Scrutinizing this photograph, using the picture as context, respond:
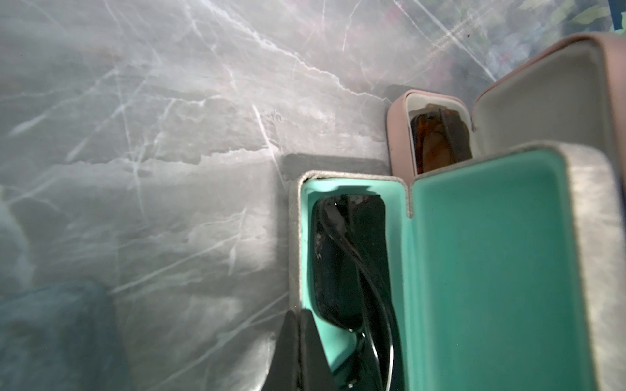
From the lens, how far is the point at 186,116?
0.318 ft

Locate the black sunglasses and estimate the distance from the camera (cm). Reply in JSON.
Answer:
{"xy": [346, 253], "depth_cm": 10.2}

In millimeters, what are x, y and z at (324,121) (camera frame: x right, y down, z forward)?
(10, -40, 125)

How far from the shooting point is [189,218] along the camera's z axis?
93mm

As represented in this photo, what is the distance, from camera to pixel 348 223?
0.347 ft

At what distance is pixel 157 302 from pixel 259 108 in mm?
92

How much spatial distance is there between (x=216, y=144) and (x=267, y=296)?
0.231 ft

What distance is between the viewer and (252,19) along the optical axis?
11.4 centimetres

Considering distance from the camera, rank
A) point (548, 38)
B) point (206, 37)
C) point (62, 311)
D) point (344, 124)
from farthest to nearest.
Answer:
point (548, 38) > point (344, 124) > point (206, 37) > point (62, 311)

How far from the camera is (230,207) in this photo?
0.10 metres

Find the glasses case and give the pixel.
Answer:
(294, 237)

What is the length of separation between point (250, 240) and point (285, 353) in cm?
4.7

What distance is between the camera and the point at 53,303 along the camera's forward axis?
74 mm

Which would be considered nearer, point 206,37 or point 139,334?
point 139,334

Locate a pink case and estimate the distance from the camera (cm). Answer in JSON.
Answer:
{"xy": [396, 136], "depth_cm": 13.7}

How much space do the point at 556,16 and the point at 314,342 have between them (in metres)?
0.46

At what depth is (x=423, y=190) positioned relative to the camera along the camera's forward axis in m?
0.11

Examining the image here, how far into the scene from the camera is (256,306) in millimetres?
100

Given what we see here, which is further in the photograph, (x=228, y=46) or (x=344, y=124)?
(x=344, y=124)

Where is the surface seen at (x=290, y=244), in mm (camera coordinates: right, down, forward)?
(-8, 23, 107)
